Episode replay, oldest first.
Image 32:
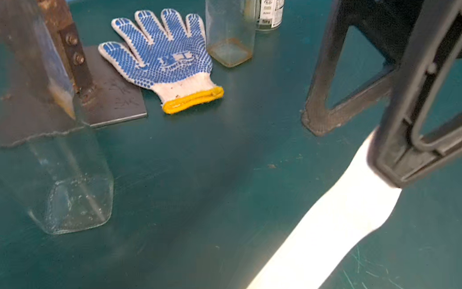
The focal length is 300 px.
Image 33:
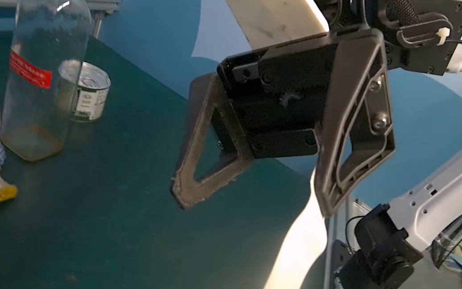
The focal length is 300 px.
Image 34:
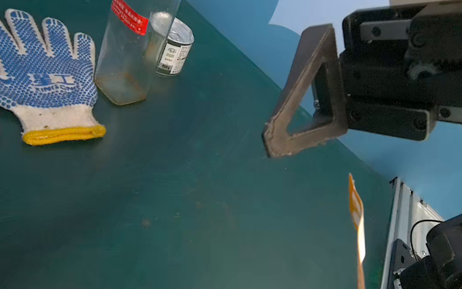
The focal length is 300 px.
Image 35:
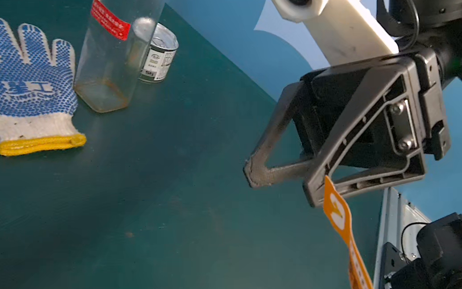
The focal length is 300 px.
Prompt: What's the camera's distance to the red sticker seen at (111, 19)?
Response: Around 0.332 metres.

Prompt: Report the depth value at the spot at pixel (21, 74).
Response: About 0.373 metres from the camera.

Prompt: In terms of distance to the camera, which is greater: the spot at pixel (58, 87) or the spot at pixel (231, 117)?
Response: Probably the spot at pixel (231, 117).

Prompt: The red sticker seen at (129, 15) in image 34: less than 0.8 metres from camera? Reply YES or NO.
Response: YES.

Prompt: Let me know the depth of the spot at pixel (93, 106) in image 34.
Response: That's 0.382 metres.

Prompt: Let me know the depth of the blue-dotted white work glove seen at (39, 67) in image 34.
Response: Its depth is about 0.378 metres.

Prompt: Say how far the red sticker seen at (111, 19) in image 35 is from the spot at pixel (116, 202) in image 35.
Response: The distance is about 0.178 metres.

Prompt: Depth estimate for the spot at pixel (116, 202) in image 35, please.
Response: Its depth is about 0.332 metres.

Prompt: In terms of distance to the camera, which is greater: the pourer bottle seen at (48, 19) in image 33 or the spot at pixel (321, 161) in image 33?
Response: The pourer bottle seen at (48, 19) in image 33, it's more distant.

